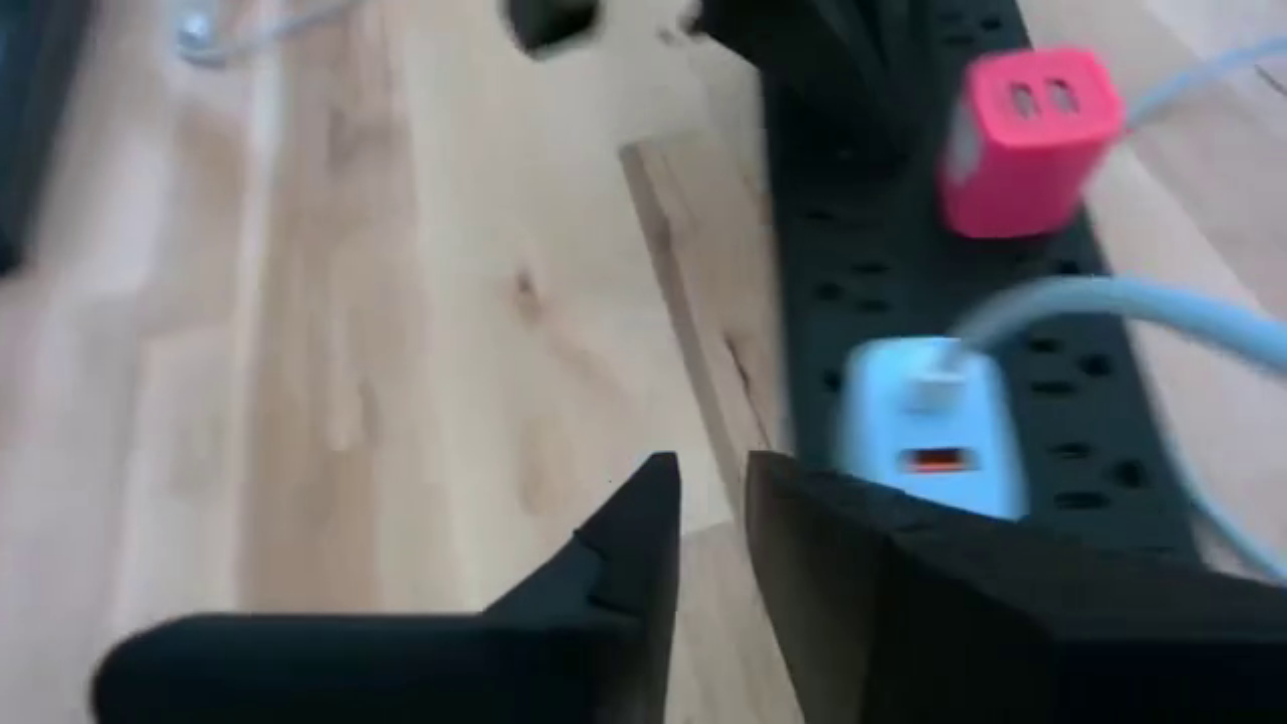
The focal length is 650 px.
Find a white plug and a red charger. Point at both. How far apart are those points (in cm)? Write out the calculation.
White plug: pixel (928, 443), depth ≈ 16.1 cm
Red charger: pixel (1038, 123), depth ≈ 18.2 cm
Difference across the image ≈ 9.7 cm
Depth difference = 18.2 − 16.1 = 2.1 cm
Straight-line distance = √(difference across the image² + depth difference²) = √(9.7² + 2.1²) = 9.9 cm
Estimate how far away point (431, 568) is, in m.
0.214
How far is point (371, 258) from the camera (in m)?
0.280
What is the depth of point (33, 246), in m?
0.328
